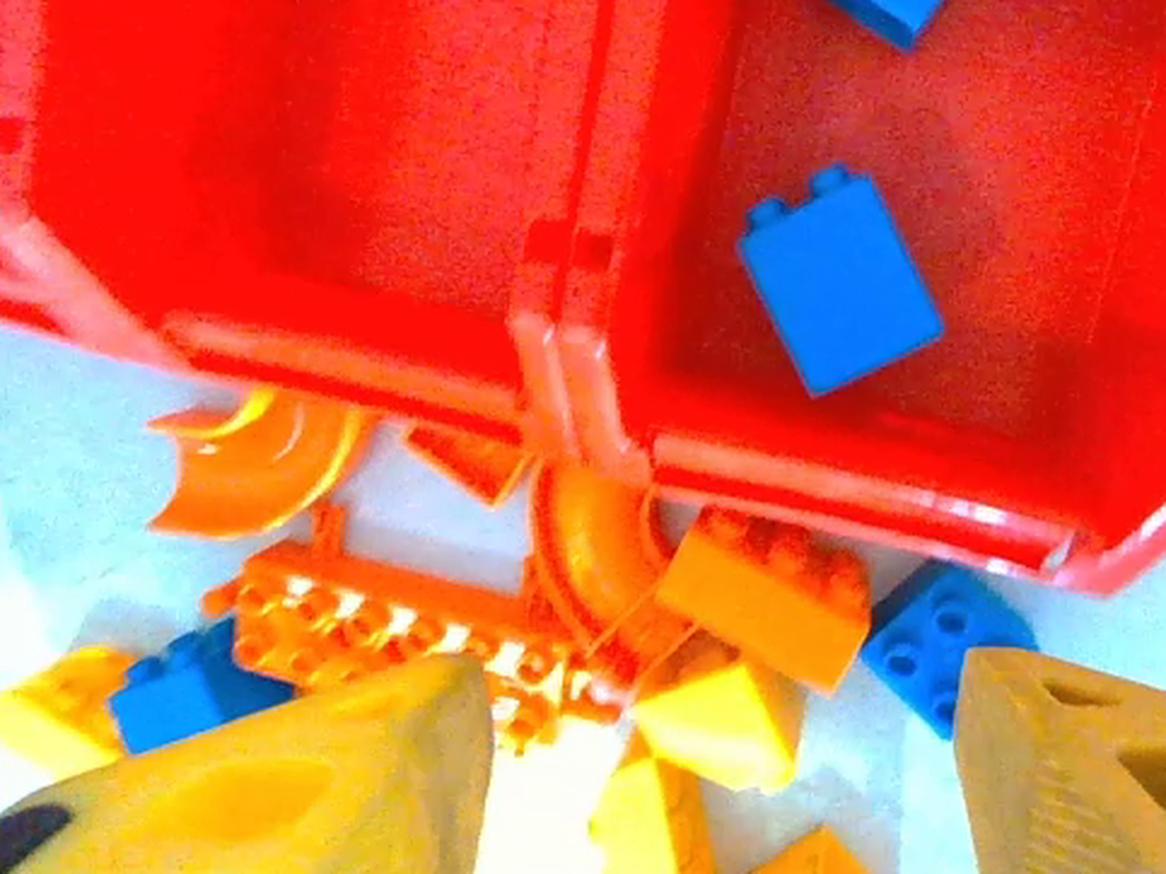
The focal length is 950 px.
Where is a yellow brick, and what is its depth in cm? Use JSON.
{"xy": [720, 715], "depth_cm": 22.7}
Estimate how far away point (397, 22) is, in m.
0.248
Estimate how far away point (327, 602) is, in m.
0.257
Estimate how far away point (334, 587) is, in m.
0.258
